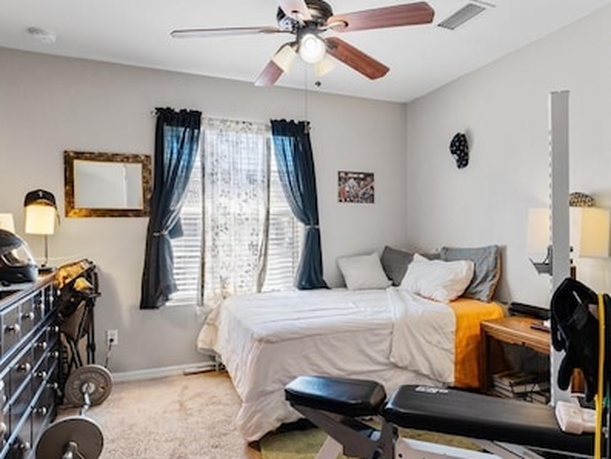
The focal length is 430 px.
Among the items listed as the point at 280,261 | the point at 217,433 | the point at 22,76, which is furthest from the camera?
the point at 280,261

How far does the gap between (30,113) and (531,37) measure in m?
3.89

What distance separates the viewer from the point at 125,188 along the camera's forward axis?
3820mm

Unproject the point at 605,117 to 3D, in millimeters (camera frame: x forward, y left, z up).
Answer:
(2567, -1891, 702)

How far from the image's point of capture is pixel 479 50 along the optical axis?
3281mm

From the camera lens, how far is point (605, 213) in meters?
2.44

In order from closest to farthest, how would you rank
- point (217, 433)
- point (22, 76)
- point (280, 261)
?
point (217, 433) < point (22, 76) < point (280, 261)

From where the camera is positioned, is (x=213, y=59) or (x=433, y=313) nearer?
(x=433, y=313)

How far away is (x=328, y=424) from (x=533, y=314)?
1.90 metres

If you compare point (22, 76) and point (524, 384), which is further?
point (22, 76)

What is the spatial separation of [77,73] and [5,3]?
3.06ft

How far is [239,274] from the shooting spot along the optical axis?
13.6 feet

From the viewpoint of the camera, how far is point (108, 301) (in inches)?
149

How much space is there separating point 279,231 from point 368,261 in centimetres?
97

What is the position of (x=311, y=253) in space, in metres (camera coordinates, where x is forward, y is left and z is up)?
(4.33, -0.08, -0.23)

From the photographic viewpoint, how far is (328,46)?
7.97 ft

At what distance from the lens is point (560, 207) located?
1.91 m

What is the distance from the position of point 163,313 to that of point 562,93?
3.43m

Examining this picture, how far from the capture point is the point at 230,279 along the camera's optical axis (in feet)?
13.5

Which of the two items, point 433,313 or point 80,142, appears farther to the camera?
point 80,142

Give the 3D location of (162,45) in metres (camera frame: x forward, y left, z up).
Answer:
(3.33, 1.07, 1.40)

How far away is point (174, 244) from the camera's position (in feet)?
13.1

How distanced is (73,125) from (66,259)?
1.09 metres
